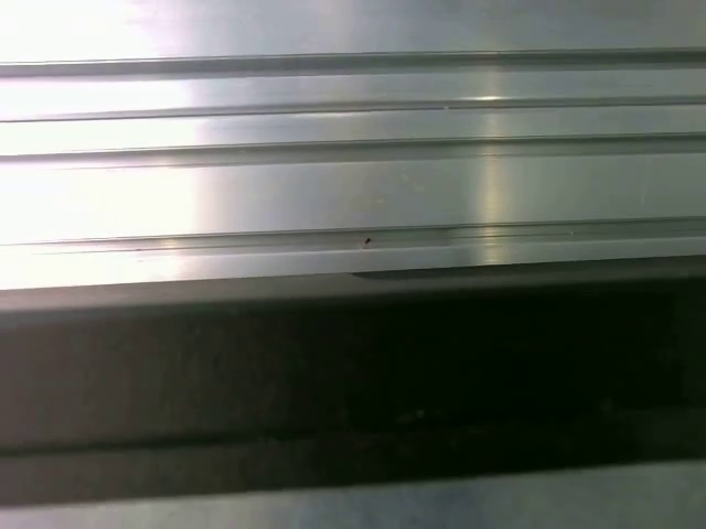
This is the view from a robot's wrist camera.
Estimate the distance from the camera to the slatted metal table at pixel [353, 177].
209 mm
how far away is the spot at [50, 246] from the camera in this shot
204 mm
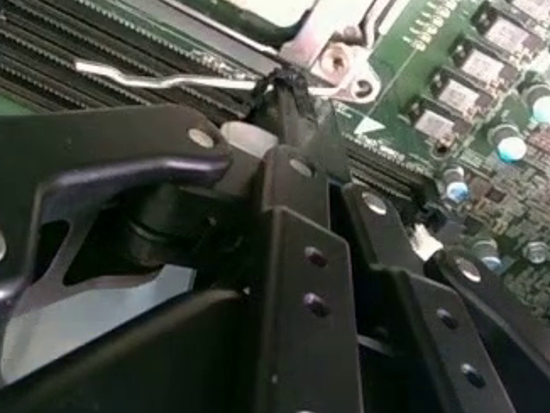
Estimate the distance from the camera to the spot at [9, 34].
181 mm
how far away is the spot at [114, 92] from the camera in this shot
193 mm
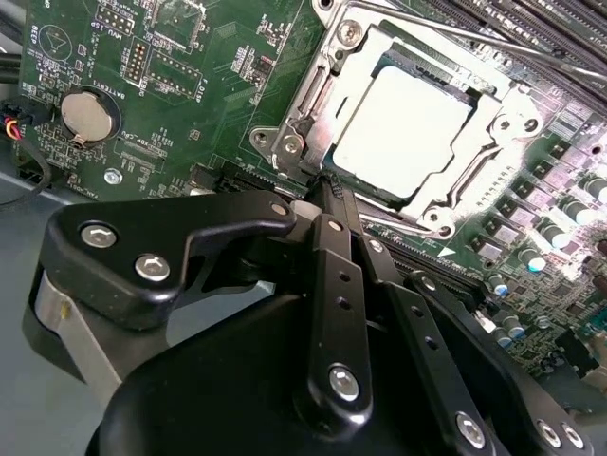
Estimate the distance from the camera to the spot at [341, 182].
161 mm
how far away is the spot at [456, 287] from the camera in this shot
191 mm
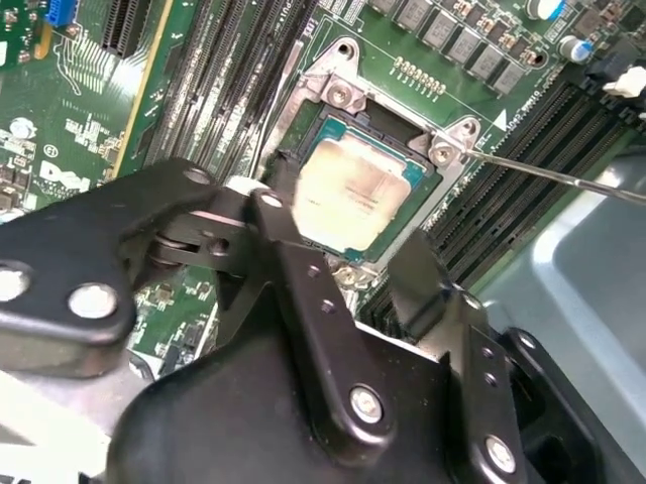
Estimate the distance from the camera to the cpu at pixel [354, 187].
160 mm
how far away is the thin metal lever at pixel [566, 176] from the camera in this shot
114 mm
